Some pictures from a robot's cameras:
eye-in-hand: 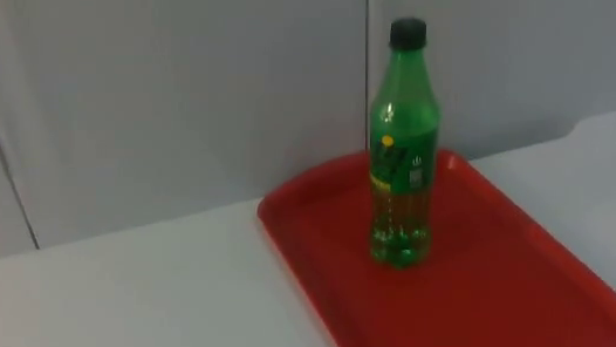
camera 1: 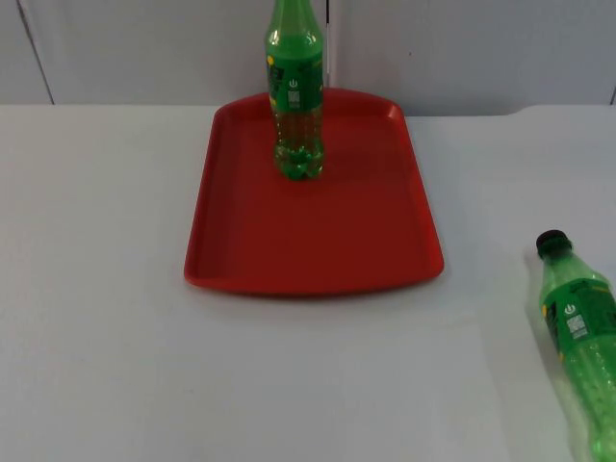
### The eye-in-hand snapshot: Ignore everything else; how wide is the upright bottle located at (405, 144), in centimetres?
5.9 cm

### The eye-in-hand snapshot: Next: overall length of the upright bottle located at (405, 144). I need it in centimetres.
23.9 cm

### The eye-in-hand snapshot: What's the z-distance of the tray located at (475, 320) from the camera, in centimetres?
66.6 cm

